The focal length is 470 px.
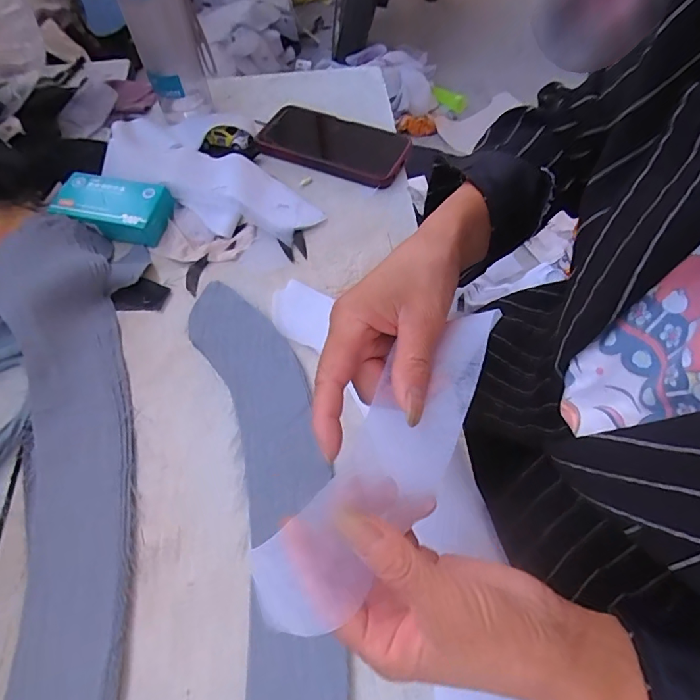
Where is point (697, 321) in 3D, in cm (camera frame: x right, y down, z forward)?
(17.1, -1.4, 23.3)

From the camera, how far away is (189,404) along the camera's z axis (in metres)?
0.381

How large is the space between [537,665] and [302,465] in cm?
19.5

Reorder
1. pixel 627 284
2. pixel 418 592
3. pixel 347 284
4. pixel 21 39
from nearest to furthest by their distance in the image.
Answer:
pixel 418 592 < pixel 627 284 < pixel 347 284 < pixel 21 39

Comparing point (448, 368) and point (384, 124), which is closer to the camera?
point (448, 368)

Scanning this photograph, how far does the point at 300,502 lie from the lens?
332 millimetres

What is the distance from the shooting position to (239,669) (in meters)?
0.285

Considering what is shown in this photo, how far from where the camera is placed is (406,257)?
0.268 meters

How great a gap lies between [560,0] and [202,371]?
2.031 meters

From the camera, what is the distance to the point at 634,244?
0.792 feet

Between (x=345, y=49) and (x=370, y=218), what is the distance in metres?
0.997

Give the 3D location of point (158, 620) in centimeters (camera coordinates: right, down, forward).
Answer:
(-12.2, 17.2, 30.0)

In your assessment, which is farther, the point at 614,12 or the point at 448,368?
the point at 614,12

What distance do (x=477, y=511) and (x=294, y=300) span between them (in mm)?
230

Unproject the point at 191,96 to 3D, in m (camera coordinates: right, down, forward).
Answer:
(-0.188, -0.300, 0.556)

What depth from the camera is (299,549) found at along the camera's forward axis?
203 millimetres

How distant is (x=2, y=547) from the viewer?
1.082 feet

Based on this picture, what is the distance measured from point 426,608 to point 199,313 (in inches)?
12.31

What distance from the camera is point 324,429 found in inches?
9.68

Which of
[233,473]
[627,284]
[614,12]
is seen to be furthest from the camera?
[614,12]

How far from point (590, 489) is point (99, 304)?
1.346ft

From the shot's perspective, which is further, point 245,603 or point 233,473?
point 233,473

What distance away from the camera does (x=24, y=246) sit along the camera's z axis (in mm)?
416
